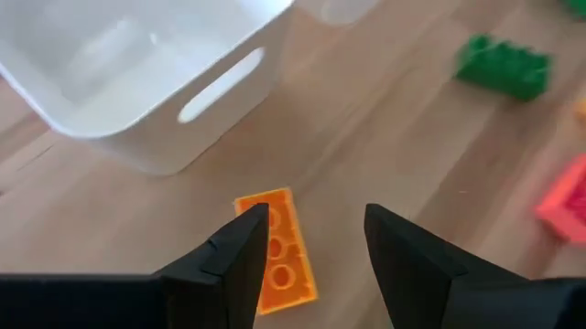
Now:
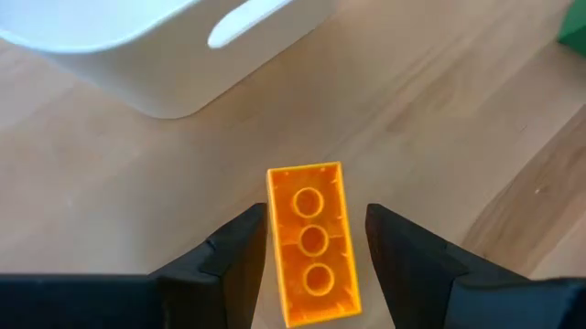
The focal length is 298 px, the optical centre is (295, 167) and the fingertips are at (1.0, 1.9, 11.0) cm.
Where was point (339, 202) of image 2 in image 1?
[291, 217]
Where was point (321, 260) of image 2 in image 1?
[282, 262]
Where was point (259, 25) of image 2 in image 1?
[218, 102]
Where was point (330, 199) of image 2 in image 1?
[285, 215]
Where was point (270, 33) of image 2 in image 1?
[230, 105]
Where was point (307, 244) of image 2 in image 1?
[270, 251]
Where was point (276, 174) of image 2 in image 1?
[242, 201]
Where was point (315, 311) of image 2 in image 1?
[281, 301]
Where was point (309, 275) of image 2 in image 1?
[274, 274]
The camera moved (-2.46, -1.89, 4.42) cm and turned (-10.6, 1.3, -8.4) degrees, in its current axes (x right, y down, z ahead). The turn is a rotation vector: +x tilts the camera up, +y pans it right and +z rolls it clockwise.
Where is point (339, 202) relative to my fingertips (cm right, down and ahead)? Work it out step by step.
Same point in image 1: (291, 217)
Lens distortion: small
With the camera's turn undone = (291, 217) rotated by (10.6, -1.3, 8.4) degrees = (281, 160)
Disparity in x = 281 - 339 = -58 px
Pixels from centre = 281 - 295 = -14 px
Depth = (focal length · move right - pixels from centre · move ahead) / disparity = (298 · (-2.46) - (-14) · 4.42) / (-58) = (-733.08 - (-61.88)) / (-58) = -671.2 / (-58) = 11.6 cm
Right of the camera = (x - centre x) · depth / focal length = (339 - 295) · 11.6 / 298 = 1.7 cm
Down from the camera = (y - centre y) · depth / focal length = (202 - 167) · 11.6 / 298 = 1.4 cm
From the fingertips = (right, down, depth) - fingertips = (1.7, 1.4, 11.6) - (1.0, 1.9, 11.0) = (0.7, -0.5, 0.6) cm
Would the fingertips close on that exact spot? maybe
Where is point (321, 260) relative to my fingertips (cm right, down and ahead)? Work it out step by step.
Same point in image 1: (282, 262)
Lens distortion: small
With the camera's turn undone = (282, 262) rotated by (10.6, -1.3, 8.4) degrees = (267, 201)
Disparity in y = 201 - 260 = -59 px
Pixels from centre = 201 - 167 = 34 px
Depth = (focal length · move down - pixels from centre · move ahead) / disparity = (298 · (-1.89) - 34 · 4.42) / (-59) = (-563.22 - 150.28) / (-59) = -713.5 / (-59) = 12.1 cm
Right of the camera = (x - centre x) · depth / focal length = (321 - 295) · 12.1 / 298 = 1.1 cm
Down from the camera = (y - centre y) · depth / focal length = (260 - 167) · 12.1 / 298 = 3.8 cm
From the fingertips = (right, down, depth) - fingertips = (1.1, 3.8, 12.1) - (1.0, 1.9, 11.0) = (0.1, 1.9, 1.1) cm
Would the fingertips close on that exact spot? no
